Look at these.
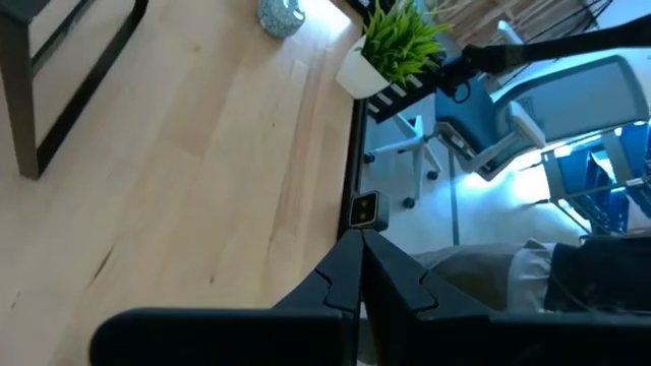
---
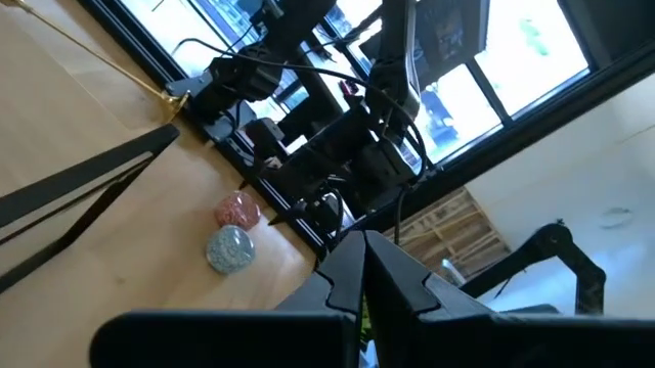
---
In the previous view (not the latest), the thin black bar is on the left.
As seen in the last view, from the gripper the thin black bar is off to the left.
